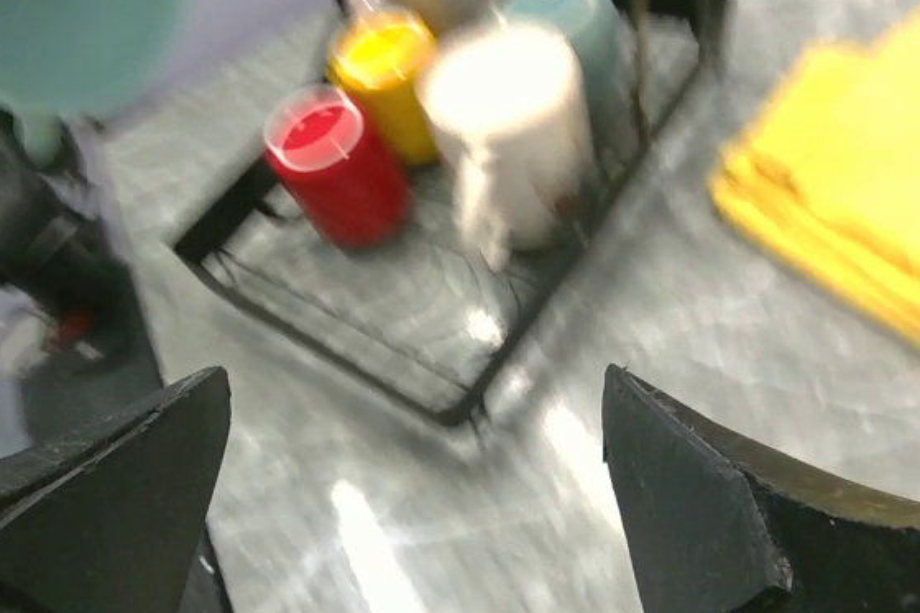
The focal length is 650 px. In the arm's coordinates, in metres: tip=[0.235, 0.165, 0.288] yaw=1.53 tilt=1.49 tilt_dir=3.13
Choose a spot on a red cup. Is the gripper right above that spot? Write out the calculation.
Red cup: at (347, 179)
Where the gripper would land: (560, 603)
Offset right in the image: about -0.115 m
Offset up in the image: about 0.274 m
Image right, in the arm's axes = (cos(yaw), sin(yaw)) = (cos(1.53), sin(1.53)) = (0.041, 0.999)
Image up, in the arm's axes = (-sin(yaw), cos(yaw)) = (-0.999, 0.041)
Move = offset right * image right + offset up * image up = -0.115 * (0.041, 0.999) + 0.274 * (-0.999, 0.041) = (-0.278, -0.104) m
Goal = tip + move = (0.235, 0.165) + (-0.278, -0.104) = (-0.043, 0.061) m
Distance to move = sqrt((-0.278)^2 + (-0.104)^2) = 0.297 m
Lined up (within 0.02 m)? 0.297 >= 0.02, so no
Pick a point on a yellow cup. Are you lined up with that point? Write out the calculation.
Yellow cup: at (386, 45)
Where the gripper would land: (560, 603)
Offset right in the image: about -0.082 m
Offset up in the image: about 0.391 m
Image right, in the arm's axes = (cos(yaw), sin(yaw)) = (cos(1.53), sin(1.53)) = (0.041, 0.999)
Image up, in the arm's axes = (-sin(yaw), cos(yaw)) = (-0.999, 0.041)
Move = offset right * image right + offset up * image up = -0.082 * (0.041, 0.999) + 0.391 * (-0.999, 0.041) = (-0.394, -0.066) m
Goal = tip + move = (0.235, 0.165) + (-0.394, -0.066) = (-0.159, 0.099) m
Distance to move = sqrt((-0.394)^2 + (-0.066)^2) = 0.399 m
Lined up (within 0.02 m)? 0.399 >= 0.02, so no
